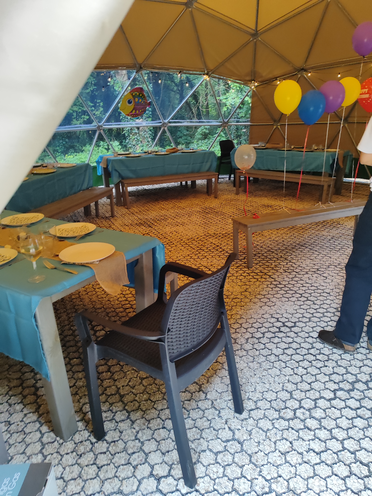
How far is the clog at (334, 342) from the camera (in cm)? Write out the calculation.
Edge pixels: (319, 331), (354, 351)
Real size ≈ 26.7 cm
Size in the image = √((354 − 319)² + (351 − 331)²) = 40 px
Focal length ≈ 340 px
Distance from the camera = focal length × real size / size in the image = 340 × 26.7 / 40 = 226.9 cm
